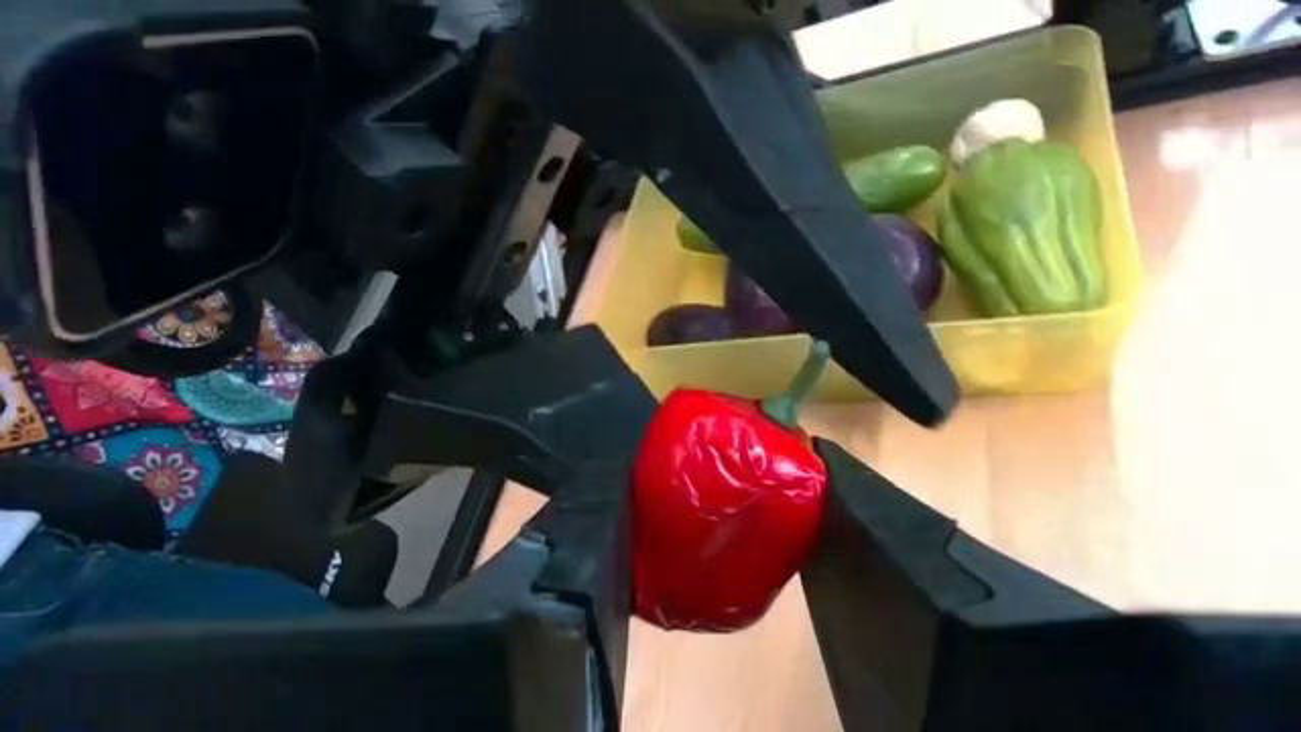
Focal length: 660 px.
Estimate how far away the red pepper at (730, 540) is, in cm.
8.9
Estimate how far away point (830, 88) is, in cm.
40.0
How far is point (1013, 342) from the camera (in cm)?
26.9
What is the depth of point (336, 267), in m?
0.123
